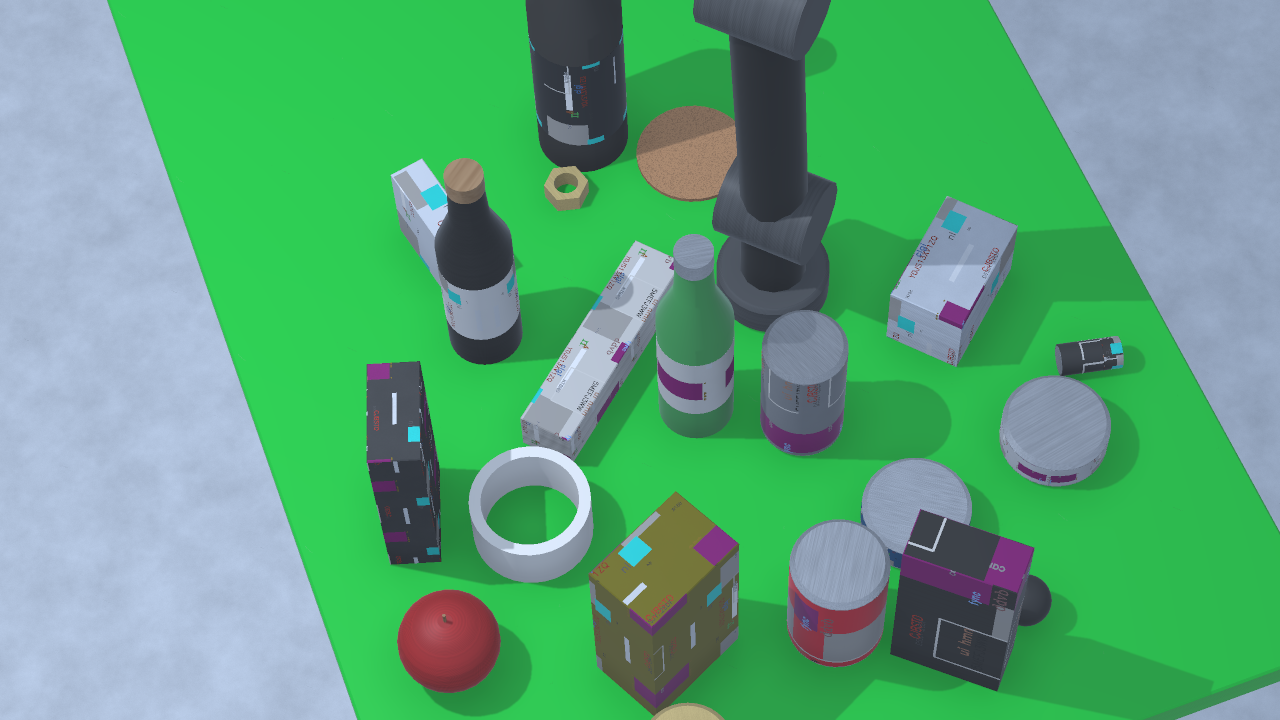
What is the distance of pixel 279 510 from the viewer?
122.07 inches

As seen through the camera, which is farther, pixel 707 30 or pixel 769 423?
pixel 707 30

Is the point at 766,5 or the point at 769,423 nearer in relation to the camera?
the point at 766,5

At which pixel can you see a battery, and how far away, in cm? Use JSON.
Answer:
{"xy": [1089, 355], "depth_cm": 225.2}

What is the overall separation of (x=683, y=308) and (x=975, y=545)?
0.285 meters

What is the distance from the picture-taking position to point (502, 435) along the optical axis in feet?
7.406

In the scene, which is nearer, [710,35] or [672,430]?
[672,430]

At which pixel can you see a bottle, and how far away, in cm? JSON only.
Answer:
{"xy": [477, 270], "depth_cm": 216.9}

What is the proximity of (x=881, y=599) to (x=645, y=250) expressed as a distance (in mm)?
382

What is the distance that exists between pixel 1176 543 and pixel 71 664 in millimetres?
1323

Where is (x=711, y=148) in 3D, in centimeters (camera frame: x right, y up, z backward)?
(6.0, 17.8, -238.6)

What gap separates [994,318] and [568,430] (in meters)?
0.366

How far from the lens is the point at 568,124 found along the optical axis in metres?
2.323

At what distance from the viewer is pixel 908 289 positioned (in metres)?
2.238

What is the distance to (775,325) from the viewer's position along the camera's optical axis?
2.160 m

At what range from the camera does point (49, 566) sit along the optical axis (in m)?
3.073

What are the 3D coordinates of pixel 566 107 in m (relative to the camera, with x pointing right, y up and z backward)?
(-0.060, 0.205, -2.302)

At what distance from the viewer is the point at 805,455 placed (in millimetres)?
2236

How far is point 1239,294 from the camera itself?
3.207m
